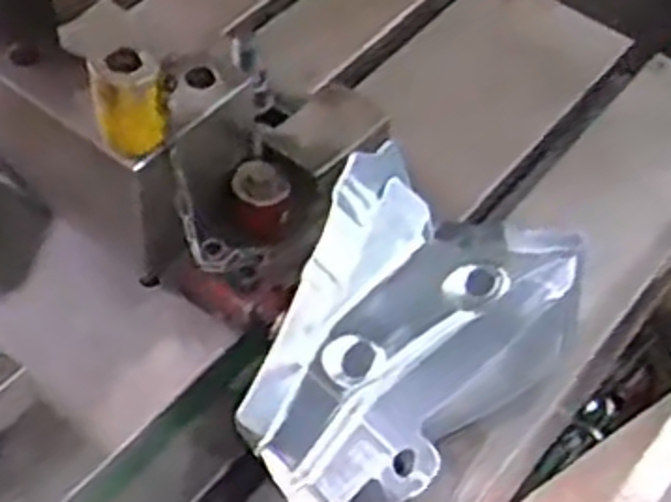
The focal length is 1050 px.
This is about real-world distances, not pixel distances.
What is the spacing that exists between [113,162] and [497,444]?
0.975ft

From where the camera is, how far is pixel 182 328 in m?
0.668

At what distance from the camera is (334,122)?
73.2 cm

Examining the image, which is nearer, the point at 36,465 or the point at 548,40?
the point at 36,465

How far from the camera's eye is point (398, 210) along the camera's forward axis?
66.6 centimetres

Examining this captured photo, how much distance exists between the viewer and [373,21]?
0.978 m

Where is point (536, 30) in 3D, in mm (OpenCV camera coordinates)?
(177, -193, 957)

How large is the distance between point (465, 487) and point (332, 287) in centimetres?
14.8

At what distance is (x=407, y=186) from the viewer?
2.185 feet

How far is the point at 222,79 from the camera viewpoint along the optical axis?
0.665m

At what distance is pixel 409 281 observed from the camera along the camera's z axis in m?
0.681

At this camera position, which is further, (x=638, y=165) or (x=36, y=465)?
(x=638, y=165)

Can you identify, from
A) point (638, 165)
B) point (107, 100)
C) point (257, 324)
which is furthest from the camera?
point (638, 165)

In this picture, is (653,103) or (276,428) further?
(653,103)

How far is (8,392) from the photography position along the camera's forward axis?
1.996 ft

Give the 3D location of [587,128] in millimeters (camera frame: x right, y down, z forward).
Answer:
(204, -99, 876)

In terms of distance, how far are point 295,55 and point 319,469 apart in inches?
18.80

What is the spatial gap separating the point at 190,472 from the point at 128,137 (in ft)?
0.690

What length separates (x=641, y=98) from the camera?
0.901m

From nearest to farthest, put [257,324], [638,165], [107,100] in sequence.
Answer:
[107,100], [257,324], [638,165]

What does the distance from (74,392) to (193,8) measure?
43.7 cm

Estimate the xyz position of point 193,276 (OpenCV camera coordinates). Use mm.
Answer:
(-90, 16, 670)

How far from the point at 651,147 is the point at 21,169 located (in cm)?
49.8
